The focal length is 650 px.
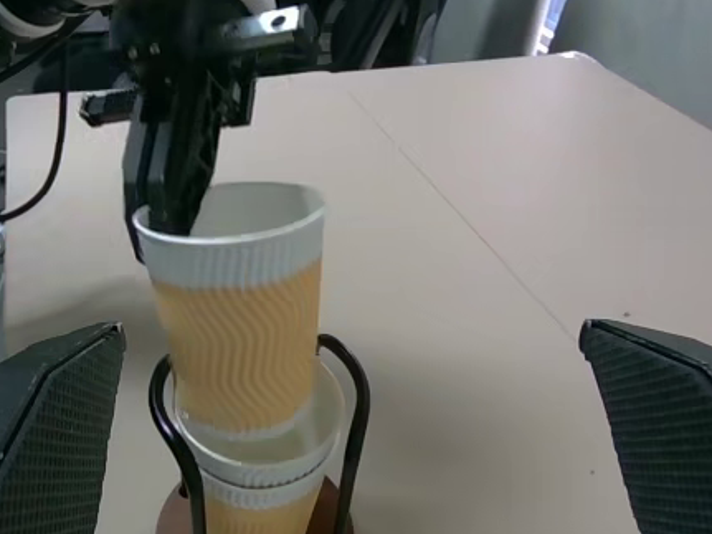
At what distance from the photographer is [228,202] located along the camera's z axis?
24.5 cm

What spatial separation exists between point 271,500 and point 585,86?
783 mm

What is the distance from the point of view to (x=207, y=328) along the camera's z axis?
0.690ft

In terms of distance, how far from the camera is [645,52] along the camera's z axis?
1.105 m

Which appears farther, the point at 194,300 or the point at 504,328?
the point at 504,328

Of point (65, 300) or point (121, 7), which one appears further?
point (65, 300)

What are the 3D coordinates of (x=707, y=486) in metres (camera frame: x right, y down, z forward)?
(0.040, 0.025, 0.078)

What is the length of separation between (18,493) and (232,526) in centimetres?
23.1

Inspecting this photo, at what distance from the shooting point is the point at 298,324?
0.222 meters

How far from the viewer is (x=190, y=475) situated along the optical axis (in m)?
0.238

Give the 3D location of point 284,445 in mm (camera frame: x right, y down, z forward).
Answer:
(-27, 68, 246)

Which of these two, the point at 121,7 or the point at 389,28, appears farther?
the point at 389,28

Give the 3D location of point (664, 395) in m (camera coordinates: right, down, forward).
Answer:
(0.039, 0.016, 0.087)

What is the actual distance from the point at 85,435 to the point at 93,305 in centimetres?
39.5

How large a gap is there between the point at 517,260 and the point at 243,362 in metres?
0.377

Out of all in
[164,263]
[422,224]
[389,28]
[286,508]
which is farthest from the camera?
[389,28]

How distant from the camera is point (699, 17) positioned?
101.6 centimetres

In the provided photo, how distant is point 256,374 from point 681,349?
0.159 meters

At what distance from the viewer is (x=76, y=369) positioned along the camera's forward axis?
7.9 centimetres

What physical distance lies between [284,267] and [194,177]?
61 millimetres

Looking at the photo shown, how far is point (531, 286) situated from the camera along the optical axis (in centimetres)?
53.0

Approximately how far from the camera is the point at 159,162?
233mm

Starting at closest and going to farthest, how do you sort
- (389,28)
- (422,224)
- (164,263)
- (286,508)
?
(164,263) < (286,508) < (422,224) < (389,28)
